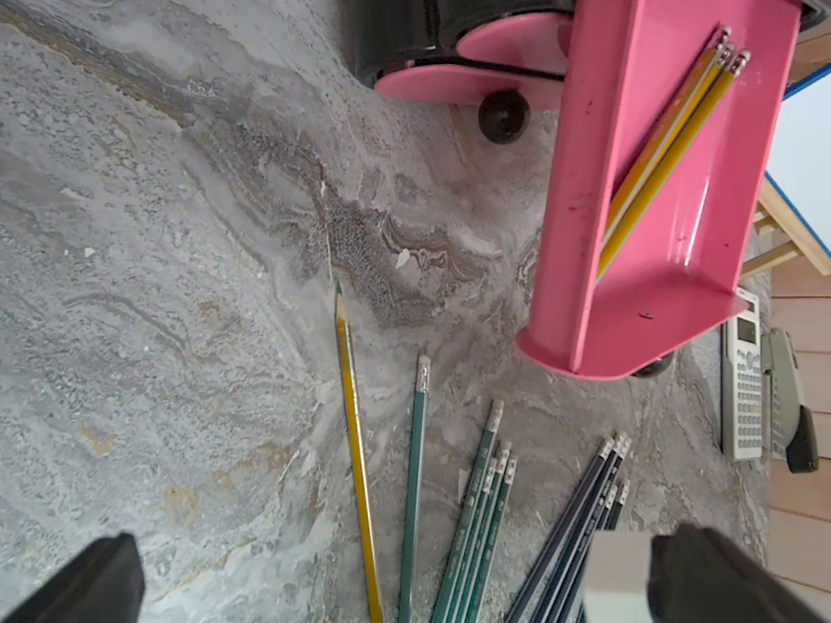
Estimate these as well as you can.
Operator: Distance the end effector must still advance to come level with the lone teal pencil at [414, 504]?
Options: 22 in | 3 in | 6 in | 11 in
Robot: 6 in
